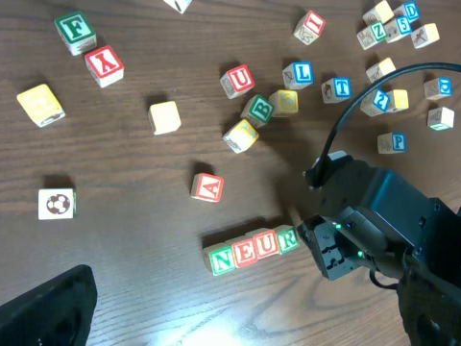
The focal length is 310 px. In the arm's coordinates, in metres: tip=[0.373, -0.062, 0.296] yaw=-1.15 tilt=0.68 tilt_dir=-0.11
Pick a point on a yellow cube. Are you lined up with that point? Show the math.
Yellow cube: pixel (240, 135)
Going straight down, the gripper lands at: (145, 228)
Error right in the picture ~ 0.106 m
Error up in the picture ~ 0.117 m
Picture right, in the arm's axes = (cos(yaw), sin(yaw)) = (cos(-1.15), sin(-1.15)) = (0.408, -0.913)
Picture up, in the arm's axes = (-sin(yaw), cos(yaw)) = (0.913, 0.408)
Move = error right * picture right + error up * picture up = 0.106 * (0.408, -0.913) + 0.117 * (0.913, 0.408) = (0.150, -0.049) m
Goal = tip + move = (0.373, -0.062) + (0.150, -0.049) = (0.523, -0.111) m
Distance to move = sqrt(0.150**2 + (-0.049)**2) = 0.158 m
Lined up (within 0.02 m)? 0.158 >= 0.02, so no
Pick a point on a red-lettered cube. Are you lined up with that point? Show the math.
Red-lettered cube: pixel (104, 63)
Going straight down, the gripper lands at: (145, 228)
Error right in the picture ~ -0.056 m
Error up in the picture ~ 0.181 m
Picture right, in the arm's axes = (cos(yaw), sin(yaw)) = (cos(-1.15), sin(-1.15)) = (0.408, -0.913)
Picture up, in the arm's axes = (-sin(yaw), cos(yaw)) = (0.913, 0.408)
Move = error right * picture right + error up * picture up = -0.056 * (0.408, -0.913) + 0.181 * (0.913, 0.408) = (0.142, 0.125) m
Goal = tip + move = (0.373, -0.062) + (0.142, 0.125) = (0.515, 0.063) m
Distance to move = sqrt(0.142**2 + 0.125**2) = 0.189 m
Lined up (within 0.02 m)? 0.189 >= 0.02, so no
